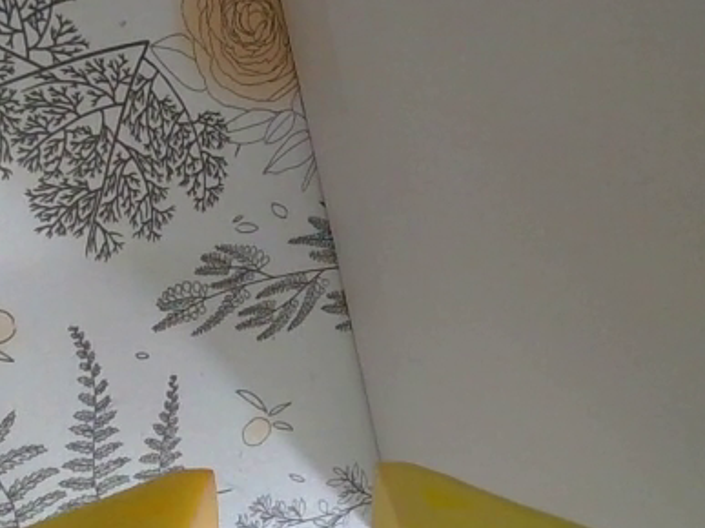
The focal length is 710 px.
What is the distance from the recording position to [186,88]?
0.157 m

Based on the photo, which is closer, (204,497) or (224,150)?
(204,497)

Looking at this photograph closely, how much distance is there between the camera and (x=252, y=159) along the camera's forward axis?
17.1cm

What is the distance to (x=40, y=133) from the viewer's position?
0.138 m

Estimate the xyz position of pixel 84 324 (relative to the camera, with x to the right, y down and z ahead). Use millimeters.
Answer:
(-59, 13, 151)

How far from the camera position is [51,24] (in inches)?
5.34

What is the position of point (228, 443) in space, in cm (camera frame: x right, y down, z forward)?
(-3.2, 4.6, 18.1)

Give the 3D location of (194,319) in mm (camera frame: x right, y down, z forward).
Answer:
(-38, 13, 168)

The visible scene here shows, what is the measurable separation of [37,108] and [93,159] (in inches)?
0.61

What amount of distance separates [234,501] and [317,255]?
0.068 m

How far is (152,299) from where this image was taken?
160mm

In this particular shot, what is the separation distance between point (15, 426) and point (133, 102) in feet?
0.242

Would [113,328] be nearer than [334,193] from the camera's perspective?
Yes

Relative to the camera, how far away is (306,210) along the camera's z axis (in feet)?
0.605

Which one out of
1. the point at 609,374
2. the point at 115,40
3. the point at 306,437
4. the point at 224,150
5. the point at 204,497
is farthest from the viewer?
the point at 306,437

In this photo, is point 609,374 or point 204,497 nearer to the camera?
point 204,497

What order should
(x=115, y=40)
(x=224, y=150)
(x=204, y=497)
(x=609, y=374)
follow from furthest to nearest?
(x=224, y=150) > (x=115, y=40) > (x=609, y=374) > (x=204, y=497)

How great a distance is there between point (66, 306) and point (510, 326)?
92 millimetres

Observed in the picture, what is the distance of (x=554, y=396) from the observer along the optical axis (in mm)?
134

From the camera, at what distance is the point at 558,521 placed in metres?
0.077

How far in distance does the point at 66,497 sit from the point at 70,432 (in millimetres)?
15

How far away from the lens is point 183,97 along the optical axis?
0.514 feet

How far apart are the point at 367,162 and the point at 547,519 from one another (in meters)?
0.100
